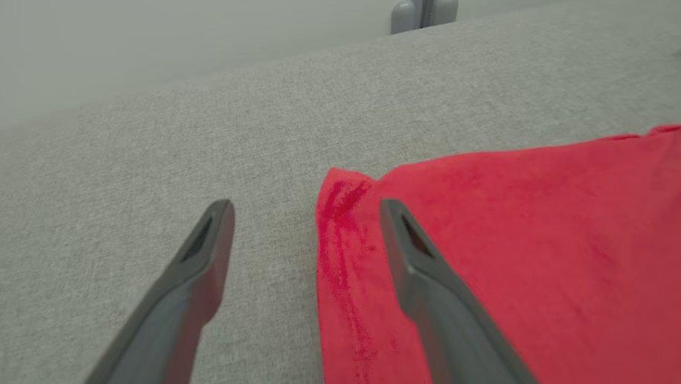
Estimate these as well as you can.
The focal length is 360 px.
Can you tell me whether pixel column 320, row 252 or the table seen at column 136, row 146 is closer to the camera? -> pixel column 320, row 252
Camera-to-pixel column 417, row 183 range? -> 17.1 centimeters
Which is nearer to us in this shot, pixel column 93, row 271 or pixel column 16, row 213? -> pixel column 93, row 271
